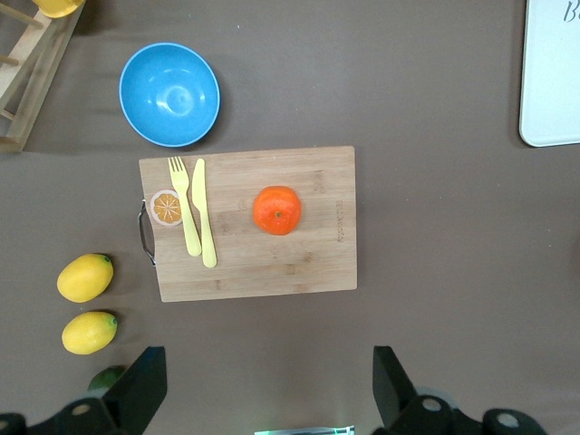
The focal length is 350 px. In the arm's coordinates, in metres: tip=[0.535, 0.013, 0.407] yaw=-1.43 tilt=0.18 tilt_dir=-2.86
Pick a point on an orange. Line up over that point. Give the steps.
Orange: at (276, 204)
Going straight down, the gripper lands at: (279, 201)
Gap right in the image ≈ -0.004 m
Gap up in the image ≈ -0.005 m
Image right, in the arm's axes = (cos(yaw), sin(yaw)) = (cos(-1.43), sin(-1.43)) = (0.140, -0.990)
Image up, in the arm's axes = (-sin(yaw), cos(yaw)) = (0.990, 0.140)
Move = gap right × image right + gap up × image up = -0.004 × (0.140, -0.990) + (-0.005) × (0.990, 0.140) = (-0.006, 0.003) m
New position = tip + move = (0.535, 0.013) + (-0.006, 0.003) = (0.529, 0.016) m
Distance to move = √((-0.006)² + 0.003²) = 0.007 m
Lined up before moving (within 0.02 m)? 0.007 < 0.02, so yes
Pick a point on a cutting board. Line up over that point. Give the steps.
Cutting board: at (311, 260)
Going straight down, the gripper lands at: (279, 201)
Gap right in the image ≈ 0.049 m
Gap up in the image ≈ -0.113 m
Image right, in the arm's axes = (cos(yaw), sin(yaw)) = (cos(-1.43), sin(-1.43)) = (0.140, -0.990)
Image up, in the arm's axes = (-sin(yaw), cos(yaw)) = (0.990, 0.140)
Move = gap right × image right + gap up × image up = 0.049 × (0.140, -0.990) + (-0.113) × (0.990, 0.140) = (-0.105, -0.064) m
New position = tip + move = (0.535, 0.013) + (-0.105, -0.064) = (0.430, -0.051) m
Distance to move = √((-0.105)² + (-0.064)²) = 0.123 m
Lined up before moving (within 0.02 m)? 0.123 ≥ 0.02, so no
